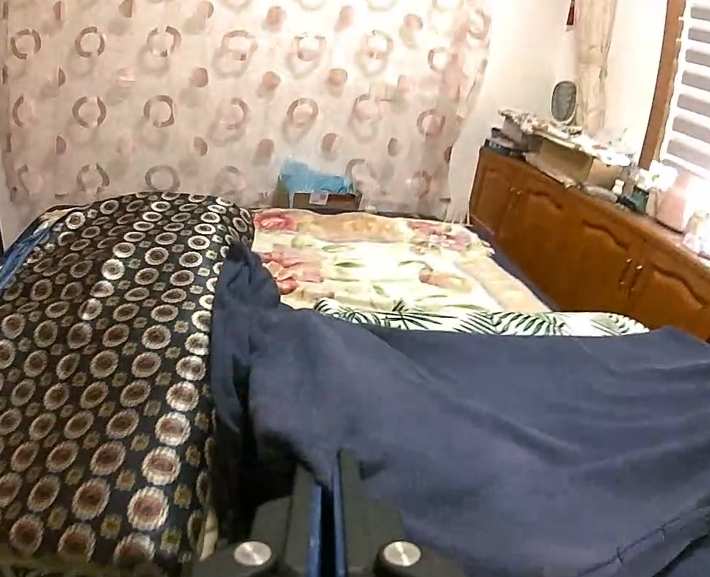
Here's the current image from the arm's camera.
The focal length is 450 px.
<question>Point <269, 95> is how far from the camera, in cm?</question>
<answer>~186.3 centimetres.</answer>
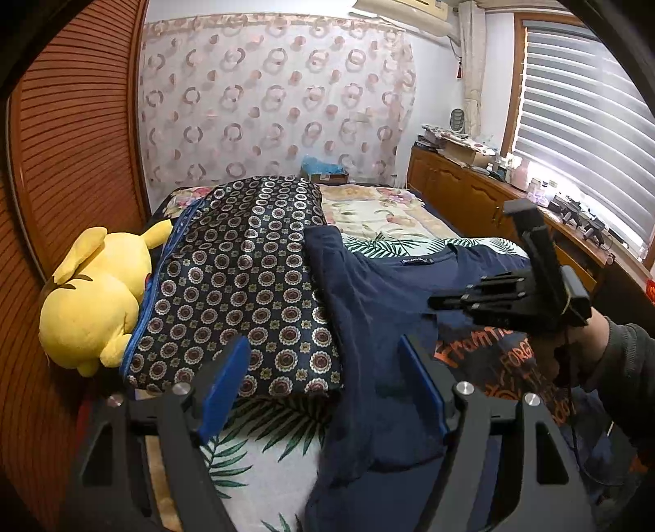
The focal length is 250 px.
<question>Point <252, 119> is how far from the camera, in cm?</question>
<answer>~159.8 centimetres.</answer>
